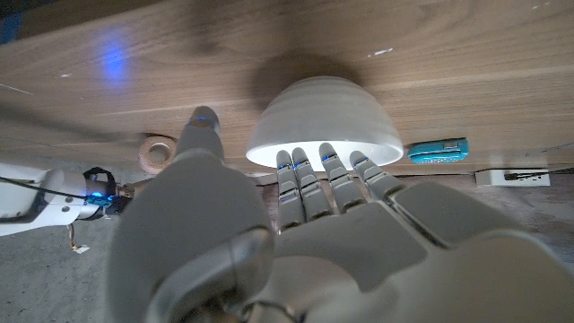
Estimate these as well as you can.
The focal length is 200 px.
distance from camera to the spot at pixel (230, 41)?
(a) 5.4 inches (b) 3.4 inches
(a) 5.4 inches

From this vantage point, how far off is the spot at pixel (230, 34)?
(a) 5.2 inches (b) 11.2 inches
(a) 5.2 inches

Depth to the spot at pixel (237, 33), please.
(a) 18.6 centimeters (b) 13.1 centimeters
(b) 13.1 centimeters

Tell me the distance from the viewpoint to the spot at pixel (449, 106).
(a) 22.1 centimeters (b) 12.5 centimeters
(a) 22.1 centimeters

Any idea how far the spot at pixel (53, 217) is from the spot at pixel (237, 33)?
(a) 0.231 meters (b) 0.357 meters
(b) 0.357 meters

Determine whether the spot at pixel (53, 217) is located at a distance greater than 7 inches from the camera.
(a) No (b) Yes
(b) Yes

